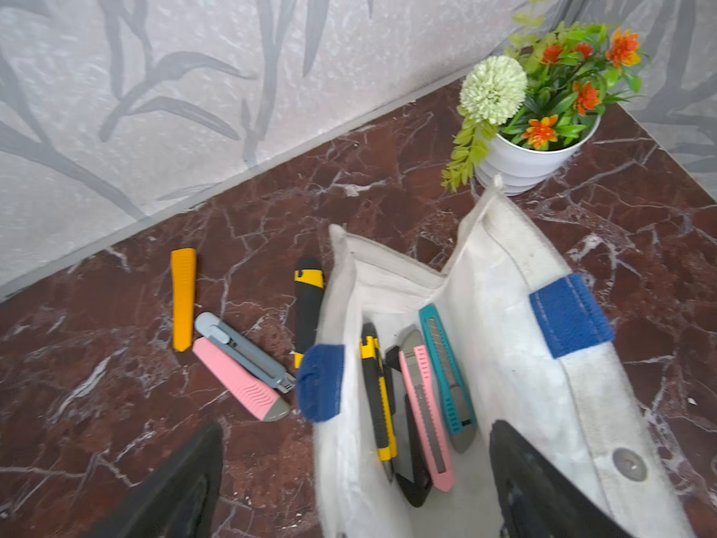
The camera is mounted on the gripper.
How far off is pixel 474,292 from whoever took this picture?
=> I'd estimate 23.9 centimetres.
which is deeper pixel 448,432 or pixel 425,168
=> Pixel 425,168 is further away.
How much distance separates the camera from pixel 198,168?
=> Its depth is about 48.6 centimetres.
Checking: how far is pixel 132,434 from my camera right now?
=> Maybe 39.3 centimetres.
